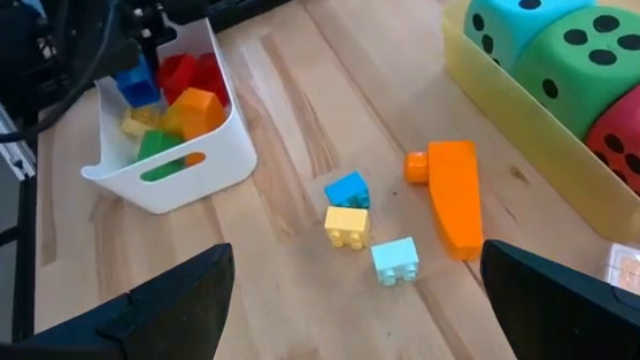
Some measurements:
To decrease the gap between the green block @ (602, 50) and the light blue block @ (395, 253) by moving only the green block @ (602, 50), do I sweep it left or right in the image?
left
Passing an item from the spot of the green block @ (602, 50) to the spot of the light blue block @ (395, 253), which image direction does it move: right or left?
left
